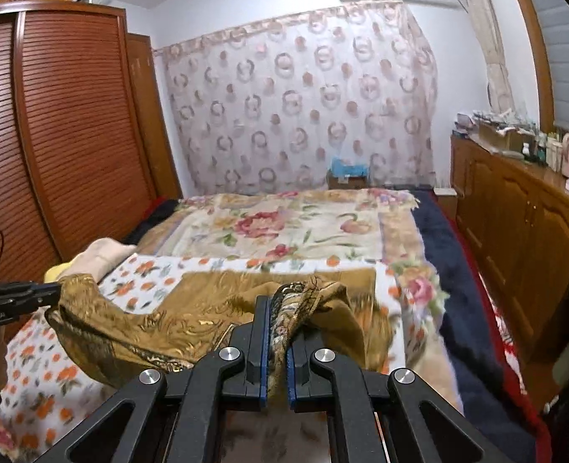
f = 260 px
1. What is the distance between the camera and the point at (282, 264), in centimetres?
around 41.0 cm
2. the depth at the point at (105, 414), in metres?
around 0.042 m
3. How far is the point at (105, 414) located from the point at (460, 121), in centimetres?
around 218.0 cm
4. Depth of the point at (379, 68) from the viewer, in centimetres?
around 158.0 cm
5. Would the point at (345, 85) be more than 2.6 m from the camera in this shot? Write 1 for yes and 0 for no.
0
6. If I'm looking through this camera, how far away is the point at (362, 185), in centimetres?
around 179.0 cm
